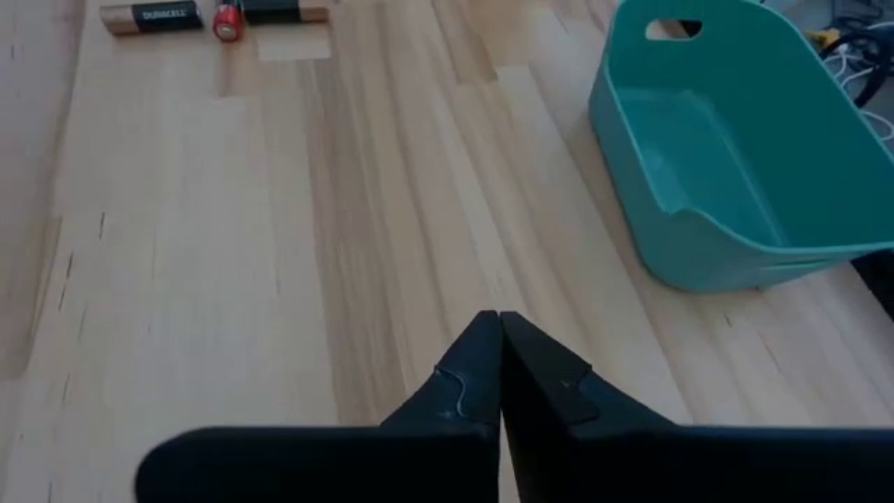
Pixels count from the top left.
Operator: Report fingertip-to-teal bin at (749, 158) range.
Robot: I'd put it at 0.231 metres.
